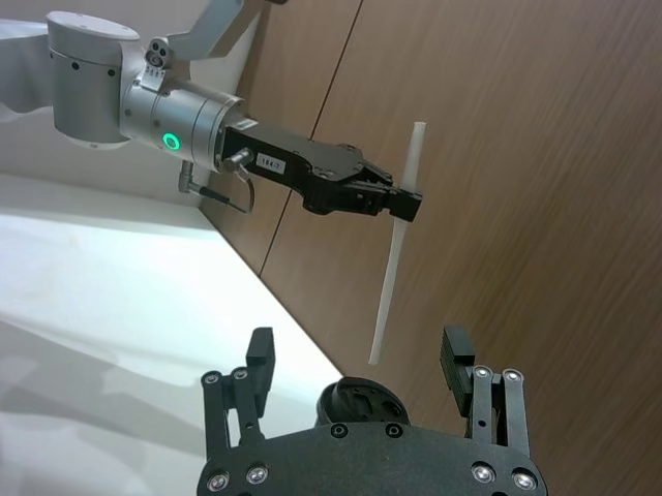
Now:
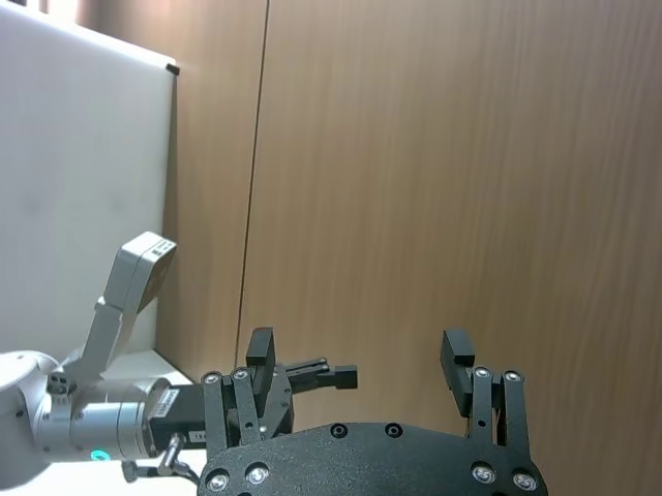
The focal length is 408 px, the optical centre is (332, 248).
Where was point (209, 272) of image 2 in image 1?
hidden
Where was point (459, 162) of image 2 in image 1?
[575, 68]
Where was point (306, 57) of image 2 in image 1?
out of view
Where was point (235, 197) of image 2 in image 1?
[318, 71]
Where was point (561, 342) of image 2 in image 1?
[617, 266]
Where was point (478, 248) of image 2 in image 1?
[563, 160]
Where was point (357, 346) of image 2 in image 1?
hidden
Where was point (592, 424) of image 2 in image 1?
[618, 347]
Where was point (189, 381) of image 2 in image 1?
[225, 242]
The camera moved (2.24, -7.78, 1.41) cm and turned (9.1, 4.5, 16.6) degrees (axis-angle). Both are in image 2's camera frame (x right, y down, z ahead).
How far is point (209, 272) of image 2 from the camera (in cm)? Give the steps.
In image 1: hidden, so can't triangulate
Depth by eye ~ 80.5 cm
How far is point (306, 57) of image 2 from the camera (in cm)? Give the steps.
In image 1: out of view, so can't triangulate
Depth by eye ~ 58.9 cm
